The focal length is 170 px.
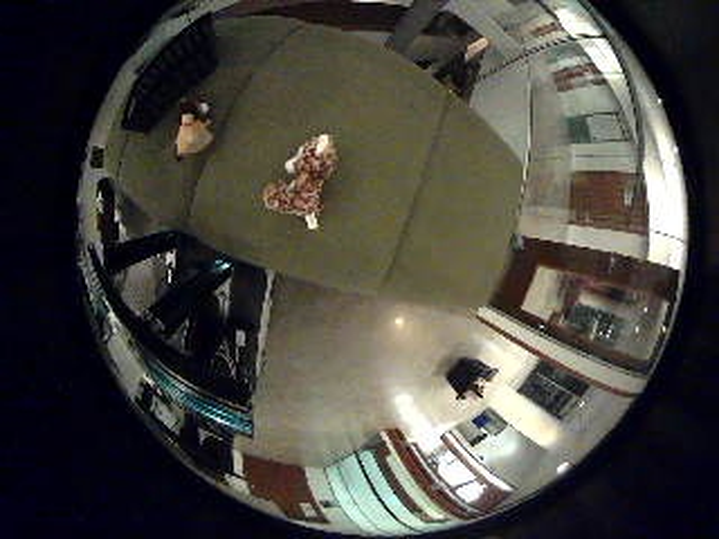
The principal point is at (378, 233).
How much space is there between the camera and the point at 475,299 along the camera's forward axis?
616 mm

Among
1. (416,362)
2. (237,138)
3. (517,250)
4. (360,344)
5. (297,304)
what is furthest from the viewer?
(517,250)

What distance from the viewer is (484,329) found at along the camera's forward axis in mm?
1527

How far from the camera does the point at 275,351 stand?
81.1cm

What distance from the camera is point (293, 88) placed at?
1.030ft

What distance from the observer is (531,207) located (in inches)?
53.32

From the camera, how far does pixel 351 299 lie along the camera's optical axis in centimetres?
97.9

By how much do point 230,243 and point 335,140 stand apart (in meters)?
0.363

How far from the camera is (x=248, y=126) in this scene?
295 mm

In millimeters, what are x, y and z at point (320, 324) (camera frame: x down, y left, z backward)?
(582, 358, -914)

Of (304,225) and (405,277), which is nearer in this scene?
(304,225)

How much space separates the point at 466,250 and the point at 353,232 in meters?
0.403

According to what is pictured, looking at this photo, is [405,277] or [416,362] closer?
[405,277]

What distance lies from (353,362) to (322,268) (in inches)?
41.44

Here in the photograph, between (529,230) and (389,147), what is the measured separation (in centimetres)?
175.7

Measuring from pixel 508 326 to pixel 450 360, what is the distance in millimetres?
694

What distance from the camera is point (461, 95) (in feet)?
12.762

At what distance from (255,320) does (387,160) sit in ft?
2.221

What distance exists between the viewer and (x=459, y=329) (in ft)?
4.454

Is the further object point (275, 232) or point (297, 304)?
point (297, 304)

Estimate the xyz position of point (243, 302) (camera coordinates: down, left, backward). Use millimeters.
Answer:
(244, 455, -439)

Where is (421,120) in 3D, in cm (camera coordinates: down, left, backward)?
(-33.1, -12.9, -43.9)

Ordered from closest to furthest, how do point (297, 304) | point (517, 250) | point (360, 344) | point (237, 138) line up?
point (237, 138) < point (297, 304) < point (360, 344) < point (517, 250)
